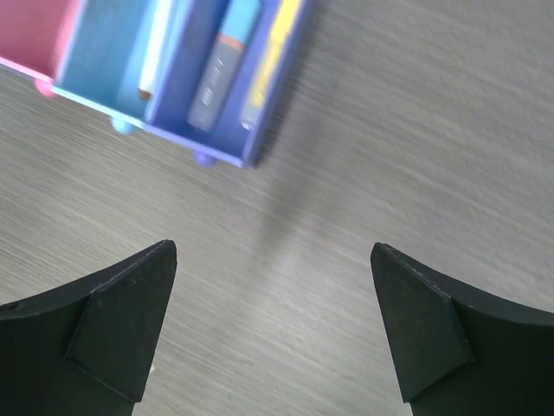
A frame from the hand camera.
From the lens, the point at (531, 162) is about 283 mm away.
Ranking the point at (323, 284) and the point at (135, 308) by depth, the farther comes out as the point at (323, 284).
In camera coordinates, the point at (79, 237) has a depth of 327 mm.
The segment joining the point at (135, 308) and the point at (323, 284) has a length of 221 mm.
